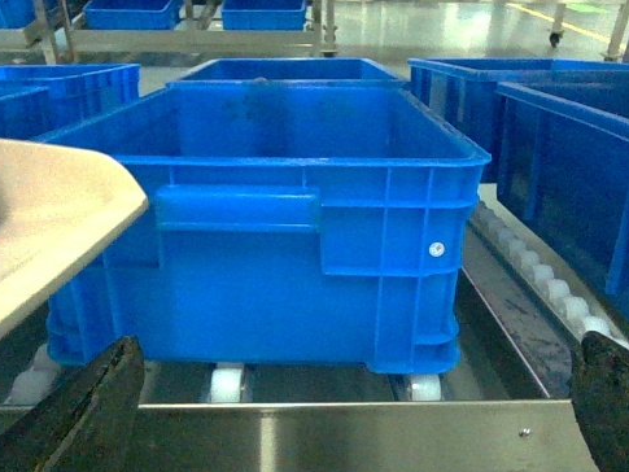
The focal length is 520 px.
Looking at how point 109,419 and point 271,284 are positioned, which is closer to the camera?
point 109,419

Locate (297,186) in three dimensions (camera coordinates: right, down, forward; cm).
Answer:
(-1.1, -3.2, 32.6)

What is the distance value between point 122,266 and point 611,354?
31.1cm

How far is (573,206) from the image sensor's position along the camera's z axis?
0.567 m

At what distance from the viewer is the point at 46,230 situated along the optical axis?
0.292m

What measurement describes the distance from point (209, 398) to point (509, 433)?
21.5 centimetres

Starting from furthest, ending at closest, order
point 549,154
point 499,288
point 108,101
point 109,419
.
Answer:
point 108,101, point 549,154, point 499,288, point 109,419

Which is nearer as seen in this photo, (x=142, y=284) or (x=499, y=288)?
(x=142, y=284)

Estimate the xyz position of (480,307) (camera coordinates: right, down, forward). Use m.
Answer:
(0.149, 0.065, 0.468)

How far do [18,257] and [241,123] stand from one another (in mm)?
525

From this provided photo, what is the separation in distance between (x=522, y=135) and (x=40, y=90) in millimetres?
671

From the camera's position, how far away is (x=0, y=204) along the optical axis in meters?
0.298

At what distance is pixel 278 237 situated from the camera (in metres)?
0.342

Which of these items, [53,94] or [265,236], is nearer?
[265,236]

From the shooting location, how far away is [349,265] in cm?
34.8

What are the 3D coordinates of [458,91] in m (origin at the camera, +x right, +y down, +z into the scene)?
(0.241, -0.244, 0.872)

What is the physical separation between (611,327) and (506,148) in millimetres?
347

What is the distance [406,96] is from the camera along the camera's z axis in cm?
65.6

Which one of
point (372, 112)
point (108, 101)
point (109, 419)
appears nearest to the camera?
point (109, 419)

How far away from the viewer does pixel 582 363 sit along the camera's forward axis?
0.095 metres

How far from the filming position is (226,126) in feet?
2.478

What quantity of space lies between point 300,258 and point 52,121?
592 millimetres

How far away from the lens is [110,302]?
1.164ft
